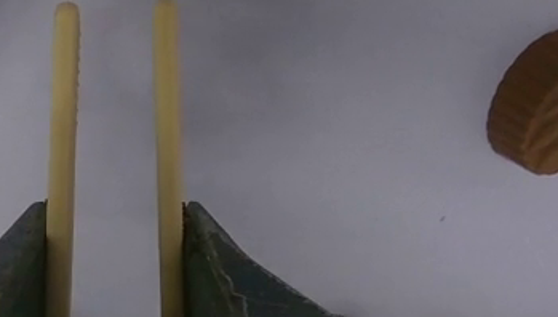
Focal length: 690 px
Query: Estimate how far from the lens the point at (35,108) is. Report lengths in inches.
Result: 6.3
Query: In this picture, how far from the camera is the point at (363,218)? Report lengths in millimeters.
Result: 208
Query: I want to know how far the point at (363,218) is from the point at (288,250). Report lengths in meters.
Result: 0.023
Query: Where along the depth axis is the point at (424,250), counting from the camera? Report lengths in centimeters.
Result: 22.0
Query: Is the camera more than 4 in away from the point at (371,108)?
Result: Yes
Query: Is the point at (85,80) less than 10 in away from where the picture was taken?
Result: Yes
